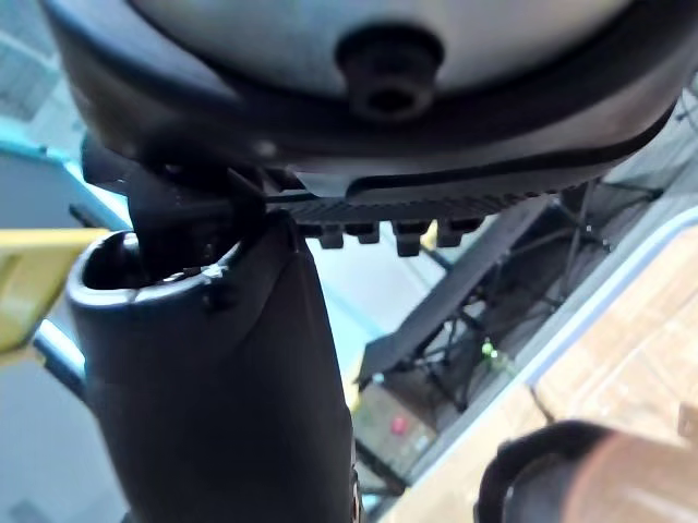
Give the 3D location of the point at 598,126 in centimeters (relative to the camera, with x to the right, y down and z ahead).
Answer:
(3.9, -2.3, 5.3)

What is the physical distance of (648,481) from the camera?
0.635 ft

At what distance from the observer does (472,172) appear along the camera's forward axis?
64mm

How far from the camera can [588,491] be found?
20.1 centimetres

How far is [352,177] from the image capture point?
0.07 m

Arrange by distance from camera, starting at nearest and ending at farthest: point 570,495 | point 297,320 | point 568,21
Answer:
point 568,21, point 297,320, point 570,495

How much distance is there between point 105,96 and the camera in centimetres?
5.0

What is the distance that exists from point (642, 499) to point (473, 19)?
0.27 metres

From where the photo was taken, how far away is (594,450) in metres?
0.21

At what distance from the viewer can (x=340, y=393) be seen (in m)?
0.08

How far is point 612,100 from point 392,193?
4.0cm

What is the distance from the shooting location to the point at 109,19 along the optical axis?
0.144 feet

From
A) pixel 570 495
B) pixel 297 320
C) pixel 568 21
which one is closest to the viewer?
pixel 568 21

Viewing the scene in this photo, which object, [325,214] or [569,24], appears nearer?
[569,24]

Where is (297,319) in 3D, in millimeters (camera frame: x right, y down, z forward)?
(-11, 10, 65)

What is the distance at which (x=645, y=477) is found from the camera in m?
0.20

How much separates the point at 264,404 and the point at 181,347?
18mm

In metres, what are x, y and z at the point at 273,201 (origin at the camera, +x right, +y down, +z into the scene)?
(-0.020, -0.016, 0.081)

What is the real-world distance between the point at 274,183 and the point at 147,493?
61 millimetres

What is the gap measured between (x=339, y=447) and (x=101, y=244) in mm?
66

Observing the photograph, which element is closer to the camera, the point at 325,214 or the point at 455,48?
the point at 455,48

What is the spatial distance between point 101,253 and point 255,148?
0.04 meters

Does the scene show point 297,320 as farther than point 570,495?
No
